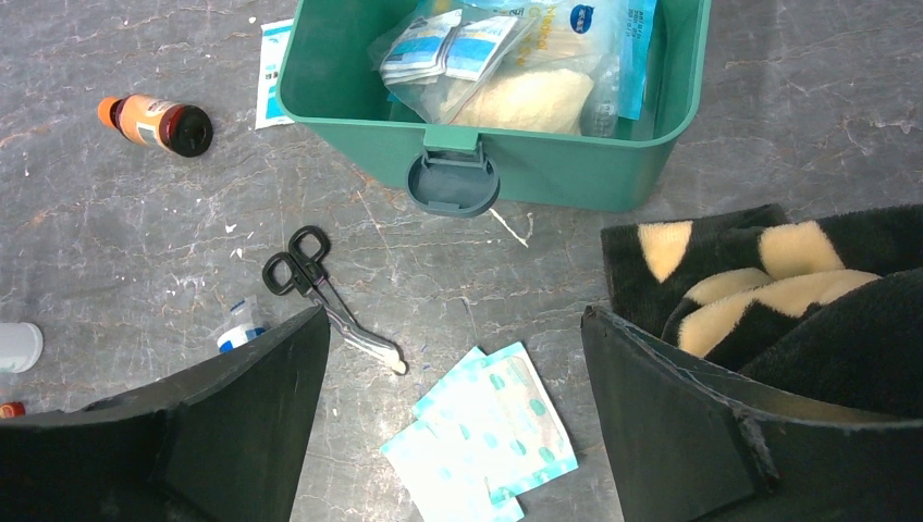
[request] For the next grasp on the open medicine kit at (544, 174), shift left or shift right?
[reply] I'd say right.
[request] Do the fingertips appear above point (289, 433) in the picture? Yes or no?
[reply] Yes.
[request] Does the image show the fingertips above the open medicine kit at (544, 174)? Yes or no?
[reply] No.
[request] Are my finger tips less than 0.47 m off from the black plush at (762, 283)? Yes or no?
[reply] yes
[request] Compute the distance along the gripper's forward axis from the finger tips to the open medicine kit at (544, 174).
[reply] The open medicine kit at (544, 174) is 0.124 m ahead.
